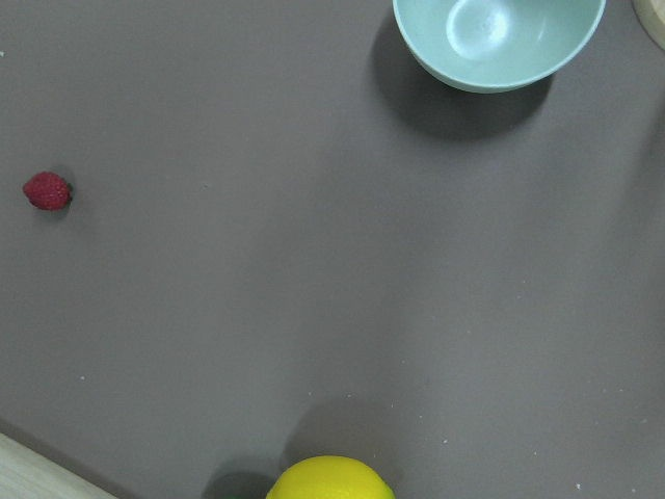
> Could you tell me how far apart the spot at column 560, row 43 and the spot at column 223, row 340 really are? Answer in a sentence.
The Euclidean distance from the spot at column 560, row 43 to the spot at column 223, row 340 measures 32.5 centimetres.
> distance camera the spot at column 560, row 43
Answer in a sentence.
The spot at column 560, row 43 lies at roughly 32.1 centimetres from the camera.
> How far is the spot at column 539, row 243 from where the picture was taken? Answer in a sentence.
The estimated depth of the spot at column 539, row 243 from the camera is 35.3 centimetres.
